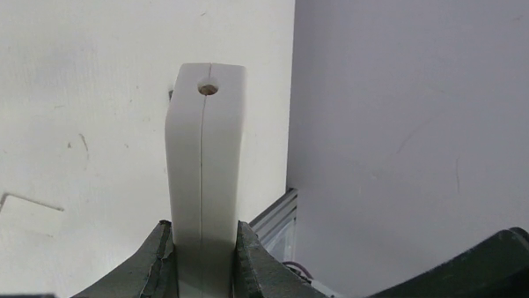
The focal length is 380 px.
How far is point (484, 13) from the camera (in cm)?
58.0
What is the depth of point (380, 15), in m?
0.655
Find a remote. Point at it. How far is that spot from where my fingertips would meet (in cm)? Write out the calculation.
Where the fingertips would meet: pixel (207, 231), depth ≈ 14.9 cm
Remote: pixel (207, 171), depth ≈ 9.8 cm
Forward = object depth − fingertip depth = 9.8 − 14.9 = -5.1 cm
Right of the fingertips ≈ 0.0 cm
Down from the fingertips ≈ -2.2 cm
Distance = √(forward² + right² + down²) = √((-5.1)² + 0.0² + (-2.2)²) = 5.6 cm
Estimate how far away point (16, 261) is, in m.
0.326
